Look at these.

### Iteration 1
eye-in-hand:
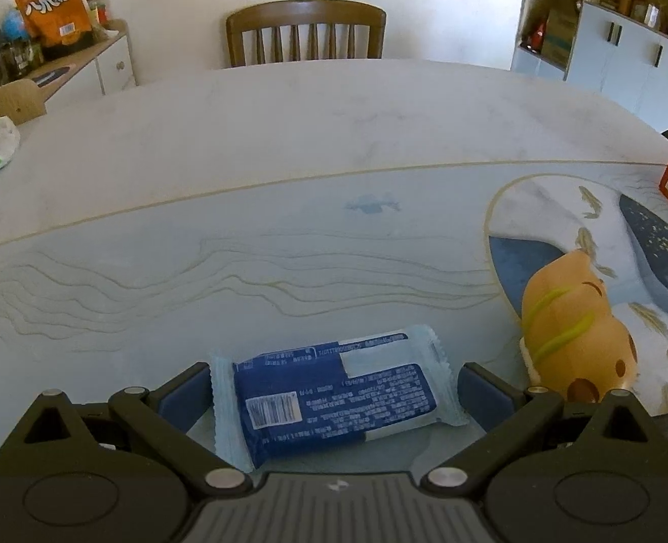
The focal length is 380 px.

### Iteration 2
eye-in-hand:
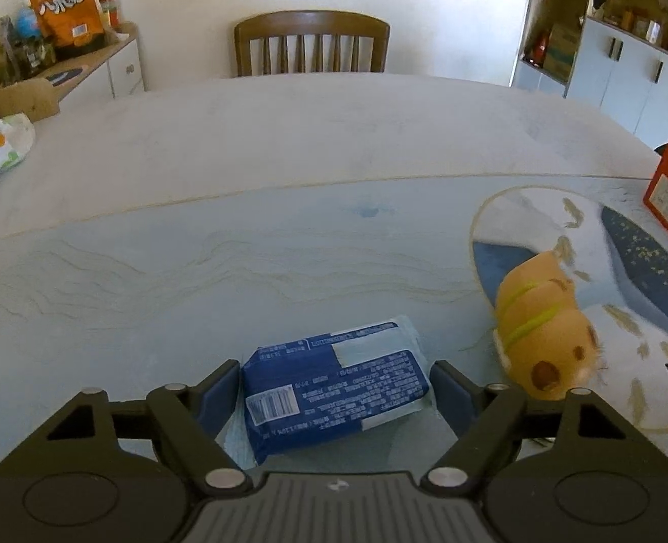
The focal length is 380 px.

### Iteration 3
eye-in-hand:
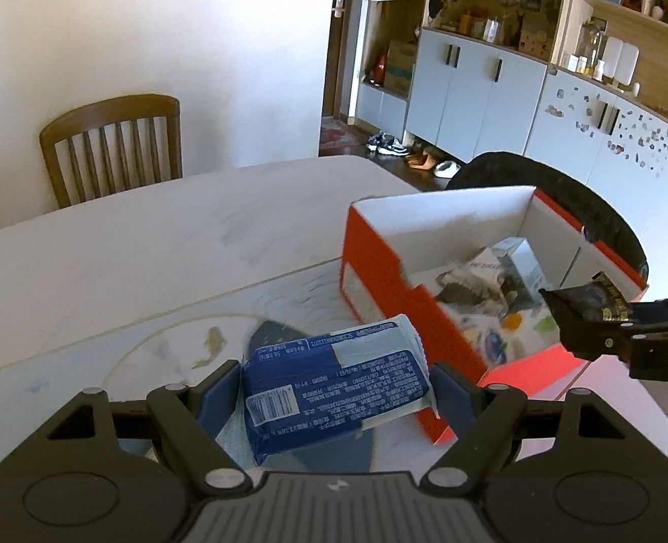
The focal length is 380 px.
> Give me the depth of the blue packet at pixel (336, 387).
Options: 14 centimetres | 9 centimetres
14 centimetres
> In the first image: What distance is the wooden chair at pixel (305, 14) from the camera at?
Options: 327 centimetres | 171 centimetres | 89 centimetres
89 centimetres
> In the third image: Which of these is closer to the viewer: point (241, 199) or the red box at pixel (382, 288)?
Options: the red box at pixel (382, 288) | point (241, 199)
the red box at pixel (382, 288)
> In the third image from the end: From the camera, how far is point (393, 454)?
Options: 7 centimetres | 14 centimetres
14 centimetres
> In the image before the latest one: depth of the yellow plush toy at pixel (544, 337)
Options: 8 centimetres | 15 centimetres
15 centimetres
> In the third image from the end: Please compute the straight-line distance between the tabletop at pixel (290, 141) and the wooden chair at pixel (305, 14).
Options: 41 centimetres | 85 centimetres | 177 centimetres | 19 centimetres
85 centimetres
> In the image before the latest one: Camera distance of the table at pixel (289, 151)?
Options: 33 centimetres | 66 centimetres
33 centimetres
